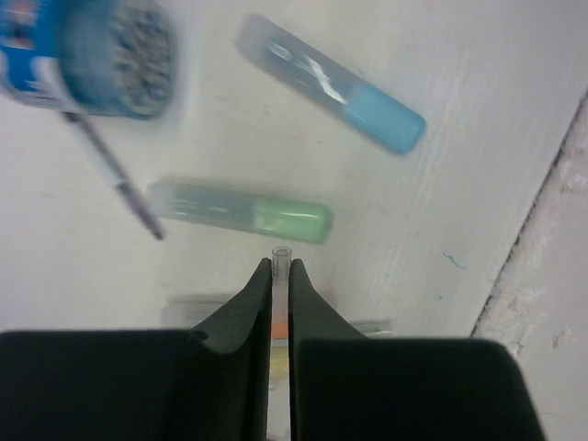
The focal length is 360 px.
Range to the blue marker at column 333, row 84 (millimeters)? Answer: The blue marker at column 333, row 84 sits about 196 mm away.
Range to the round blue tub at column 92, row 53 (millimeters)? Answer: The round blue tub at column 92, row 53 sits about 166 mm away.
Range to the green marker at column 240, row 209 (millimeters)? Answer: The green marker at column 240, row 209 sits about 221 mm away.
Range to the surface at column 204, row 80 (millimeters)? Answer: The surface at column 204, row 80 sits about 220 mm away.
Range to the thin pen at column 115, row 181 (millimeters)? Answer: The thin pen at column 115, row 181 sits about 234 mm away.
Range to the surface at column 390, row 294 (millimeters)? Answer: The surface at column 390, row 294 sits about 236 mm away.
